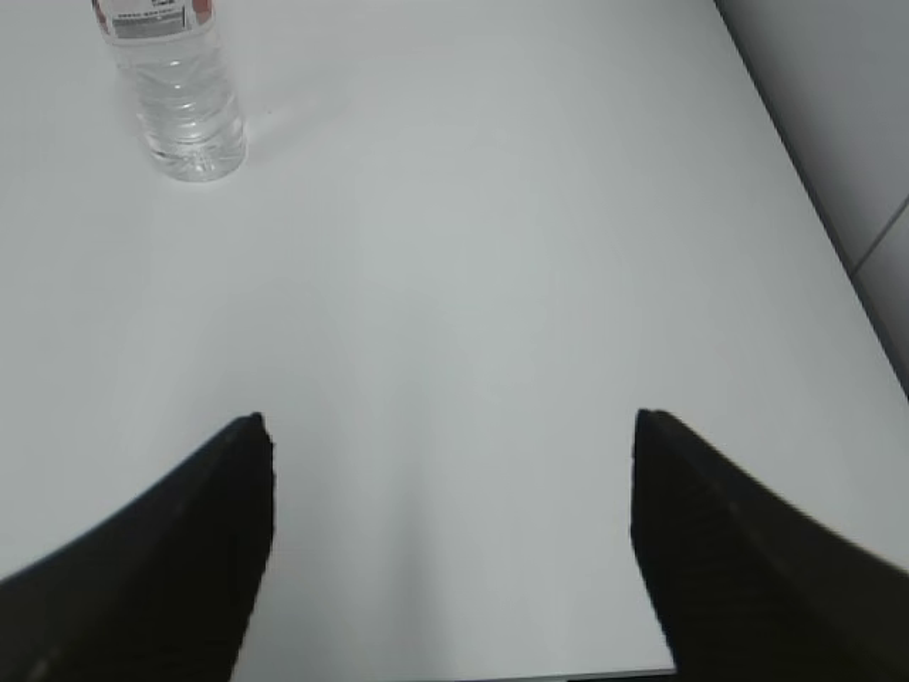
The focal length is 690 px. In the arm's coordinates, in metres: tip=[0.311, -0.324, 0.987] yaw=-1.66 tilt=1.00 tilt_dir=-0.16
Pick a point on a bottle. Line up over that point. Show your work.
Bottle: pixel (165, 46)
Going straight down, the gripper lands at: (389, 651)
Offset right in the image ≈ -0.134 m
Offset up in the image ≈ 0.289 m
Image right, in the arm's axes = (cos(yaw), sin(yaw)) = (cos(-1.66), sin(-1.66)) = (-0.089, -0.996)
Image up, in the arm's axes = (-sin(yaw), cos(yaw)) = (0.996, -0.089)
Move = offset right × image right + offset up × image up = -0.134 × (-0.089, -0.996) + 0.289 × (0.996, -0.089) = (0.300, 0.108) m
New position = tip + move = (0.311, -0.324) + (0.300, 0.108) = (0.611, -0.216) m
Length of the move = √(0.300² + 0.108²) = 0.319 m
Already lined up (within 0.02 m)? 0.319 ≥ 0.02, so no
